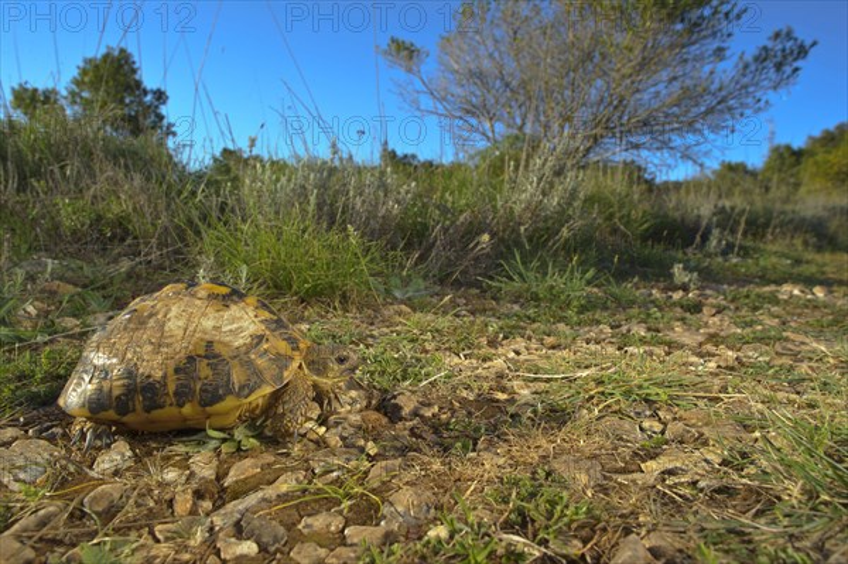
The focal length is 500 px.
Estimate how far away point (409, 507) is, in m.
0.223
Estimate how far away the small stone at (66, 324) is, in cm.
48.9
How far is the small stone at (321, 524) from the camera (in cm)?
21.8
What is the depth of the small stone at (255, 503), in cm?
23.2
